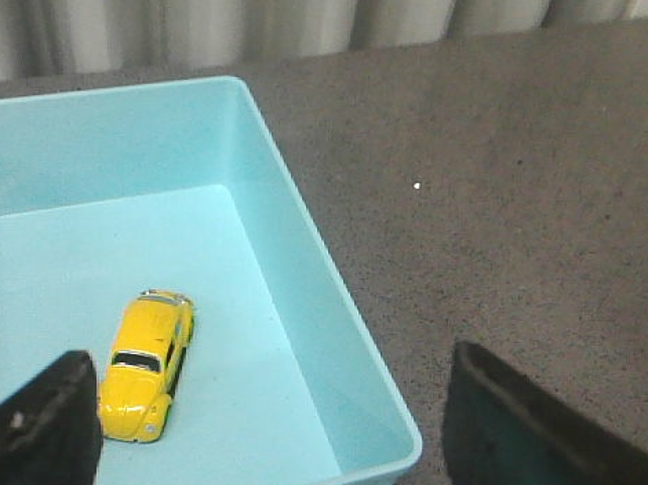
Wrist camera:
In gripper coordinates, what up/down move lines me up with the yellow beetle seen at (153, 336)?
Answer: down: 13.4 centimeters
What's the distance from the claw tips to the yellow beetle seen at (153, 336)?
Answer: 31.3 centimeters
